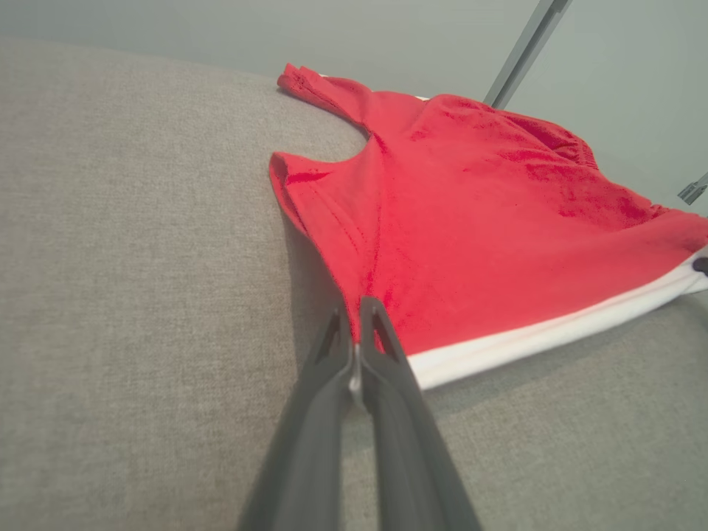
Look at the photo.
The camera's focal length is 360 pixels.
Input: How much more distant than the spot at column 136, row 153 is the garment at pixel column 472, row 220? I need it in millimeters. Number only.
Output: 37
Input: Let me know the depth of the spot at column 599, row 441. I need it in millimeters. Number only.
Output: 158
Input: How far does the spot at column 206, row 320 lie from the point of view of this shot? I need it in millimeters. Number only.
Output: 136
